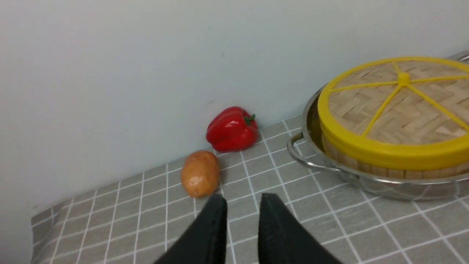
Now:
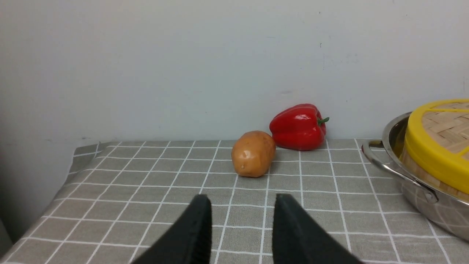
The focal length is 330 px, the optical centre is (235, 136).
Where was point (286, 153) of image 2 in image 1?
[230, 158]
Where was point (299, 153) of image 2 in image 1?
[240, 153]
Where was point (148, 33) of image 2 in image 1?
[56, 95]
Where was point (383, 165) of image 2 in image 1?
[307, 162]
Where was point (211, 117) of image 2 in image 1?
[150, 146]
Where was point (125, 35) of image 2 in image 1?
[34, 104]
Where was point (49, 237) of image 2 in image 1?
out of view
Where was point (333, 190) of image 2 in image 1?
[278, 183]
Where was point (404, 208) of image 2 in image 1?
[338, 181]
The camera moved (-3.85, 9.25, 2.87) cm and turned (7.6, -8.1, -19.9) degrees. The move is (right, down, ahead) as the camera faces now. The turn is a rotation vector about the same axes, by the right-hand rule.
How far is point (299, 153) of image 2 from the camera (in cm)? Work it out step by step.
In image 1: (240, 153)
Lens distortion: small
With the camera's turn undone = (240, 153) rotated by (-7.6, 8.1, 19.9) degrees = (273, 206)
Disparity in y = 206 − 153 = 53 px
Pixels from centre = 206 − 136 = 70 px
Depth = (focal length × move down − pixels from centre × move ahead) ÷ disparity = (330 × 9.25 − 70 × 2.87) ÷ 53 = (3052.5 − 200.9) ÷ 53 = 2851.6 ÷ 53 = 53.8 cm
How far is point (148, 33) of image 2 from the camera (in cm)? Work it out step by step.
In image 1: (56, 95)
Lens distortion: small
With the camera's turn undone = (56, 95) rotated by (-7.6, 8.1, 19.9) degrees = (129, 93)
Disparity in y = 93 − 33 = 60 px
Pixels from centre = 93 − 136 = -43 px
Depth = (focal length × move down − pixels from centre × move ahead) ÷ disparity = (330 × 9.25 − (-43) × 2.87) ÷ 60 = (3052.5 − (-123.41)) ÷ 60 = 3175.91 ÷ 60 = 52.9 cm
